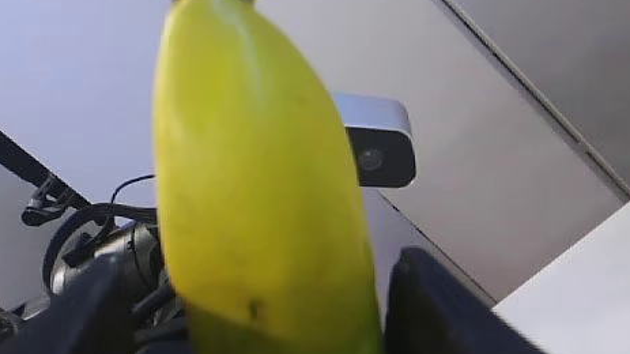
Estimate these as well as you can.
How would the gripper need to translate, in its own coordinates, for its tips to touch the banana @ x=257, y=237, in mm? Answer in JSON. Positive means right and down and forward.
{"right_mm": 0, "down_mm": -17, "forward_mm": -16}
